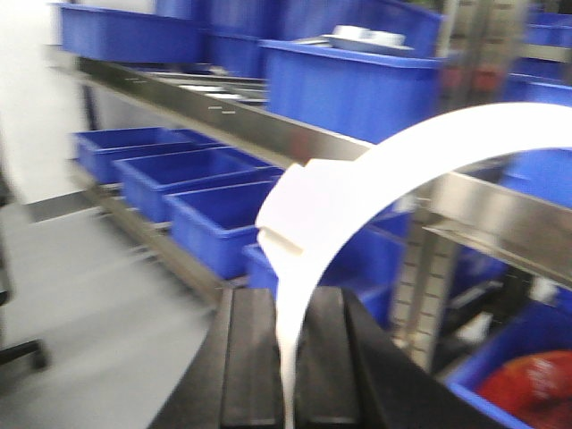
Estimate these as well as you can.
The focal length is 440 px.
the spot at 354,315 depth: 0.10 m.
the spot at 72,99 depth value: 2.09 m.
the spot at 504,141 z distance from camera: 0.10 m.
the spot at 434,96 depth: 0.76 m.
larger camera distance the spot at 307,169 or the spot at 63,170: The spot at 63,170.
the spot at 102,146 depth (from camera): 2.06 m.
